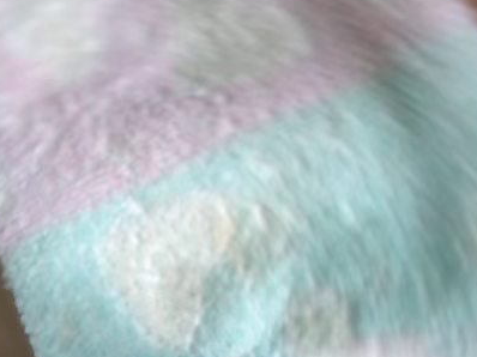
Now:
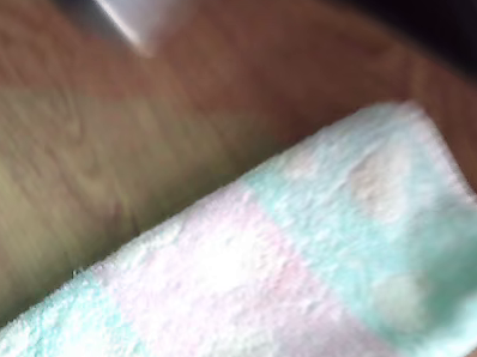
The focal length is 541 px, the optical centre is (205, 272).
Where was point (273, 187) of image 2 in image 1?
out of view
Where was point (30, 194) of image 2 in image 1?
out of view
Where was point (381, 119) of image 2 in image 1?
out of view
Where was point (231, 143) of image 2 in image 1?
out of view
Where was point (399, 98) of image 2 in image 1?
out of view
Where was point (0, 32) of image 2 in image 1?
out of view
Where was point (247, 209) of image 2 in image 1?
out of view
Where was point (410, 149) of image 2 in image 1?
out of view
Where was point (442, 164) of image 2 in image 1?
out of view
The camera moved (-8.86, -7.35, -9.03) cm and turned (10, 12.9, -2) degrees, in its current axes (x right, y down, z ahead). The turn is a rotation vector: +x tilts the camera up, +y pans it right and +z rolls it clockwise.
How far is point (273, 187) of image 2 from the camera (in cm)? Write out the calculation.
Same point in image 1: out of view, so can't triangulate
Depth by eye ≈ 24.4 cm
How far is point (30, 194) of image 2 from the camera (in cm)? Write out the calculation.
Same point in image 1: out of view, so can't triangulate
Depth by eye ≈ 26.5 cm
